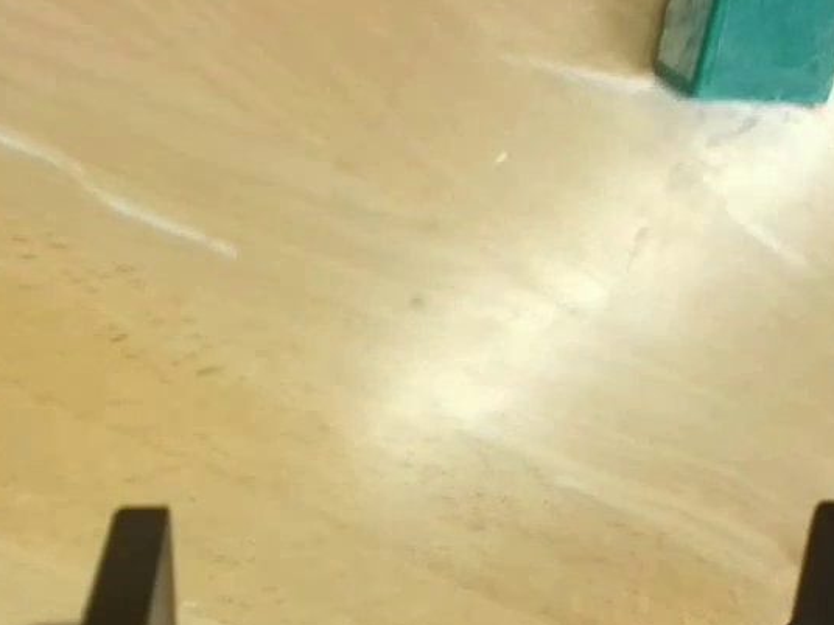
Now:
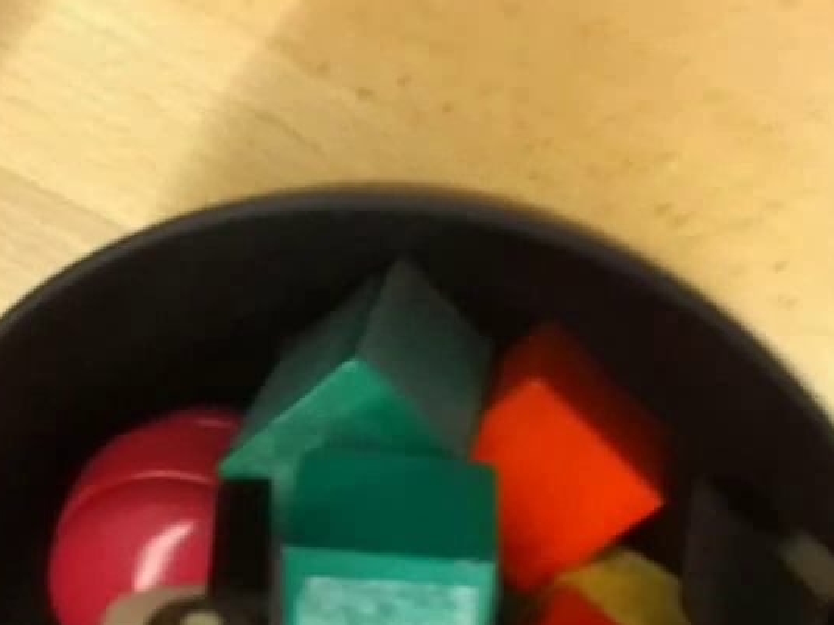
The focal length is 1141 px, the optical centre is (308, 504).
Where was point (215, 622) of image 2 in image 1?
on the gripper
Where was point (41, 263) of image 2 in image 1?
out of view
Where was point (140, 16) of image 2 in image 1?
out of view
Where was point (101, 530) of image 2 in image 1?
out of view
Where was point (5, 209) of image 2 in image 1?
out of view
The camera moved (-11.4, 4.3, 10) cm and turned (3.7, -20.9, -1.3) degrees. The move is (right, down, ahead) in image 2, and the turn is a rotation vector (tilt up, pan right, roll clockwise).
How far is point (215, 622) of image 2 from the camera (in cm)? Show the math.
In image 1: it moves with the camera, so can't triangulate
Depth by eye: about 12.1 cm
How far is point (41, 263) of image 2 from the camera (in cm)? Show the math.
In image 1: out of view, so can't triangulate
Depth by eye: about 24.7 cm
